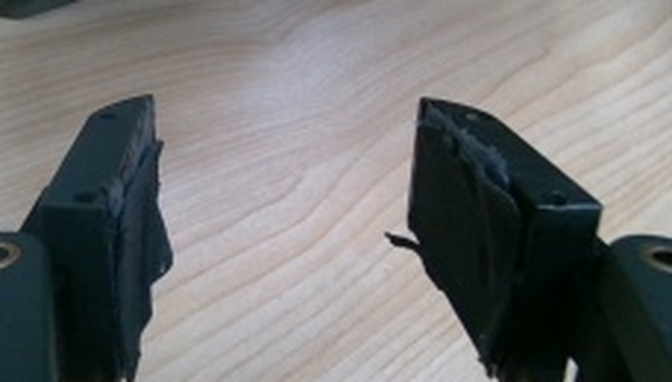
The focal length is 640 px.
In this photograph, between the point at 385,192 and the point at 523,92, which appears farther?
the point at 523,92

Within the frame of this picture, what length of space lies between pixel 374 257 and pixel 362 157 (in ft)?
0.119

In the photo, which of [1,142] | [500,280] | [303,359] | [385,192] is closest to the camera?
[500,280]

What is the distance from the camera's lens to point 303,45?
0.772 ft

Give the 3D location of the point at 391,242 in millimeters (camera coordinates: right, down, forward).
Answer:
(18, 17, 221)

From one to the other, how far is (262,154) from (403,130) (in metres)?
0.063

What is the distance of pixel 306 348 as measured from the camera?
0.205 m

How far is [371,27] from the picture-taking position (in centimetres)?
25.6

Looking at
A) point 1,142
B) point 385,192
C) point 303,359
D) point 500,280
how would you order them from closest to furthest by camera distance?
point 500,280 < point 1,142 < point 303,359 < point 385,192

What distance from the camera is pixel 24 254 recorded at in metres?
0.068

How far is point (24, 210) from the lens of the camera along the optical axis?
0.166 metres

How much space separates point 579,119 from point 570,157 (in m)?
0.023

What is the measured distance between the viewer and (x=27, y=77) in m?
0.175

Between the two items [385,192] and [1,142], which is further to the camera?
[385,192]

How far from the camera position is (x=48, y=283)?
0.065 m

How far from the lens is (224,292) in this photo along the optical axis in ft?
0.636

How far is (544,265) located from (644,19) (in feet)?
1.090

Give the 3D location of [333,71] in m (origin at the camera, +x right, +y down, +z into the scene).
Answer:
(-0.002, -0.045, 0.240)

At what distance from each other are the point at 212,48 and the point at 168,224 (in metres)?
0.065

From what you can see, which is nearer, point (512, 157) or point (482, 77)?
point (512, 157)

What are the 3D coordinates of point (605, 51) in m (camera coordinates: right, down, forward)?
(0.132, -0.070, 0.338)

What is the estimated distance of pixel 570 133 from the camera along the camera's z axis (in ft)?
1.000

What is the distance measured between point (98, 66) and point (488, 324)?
148 millimetres
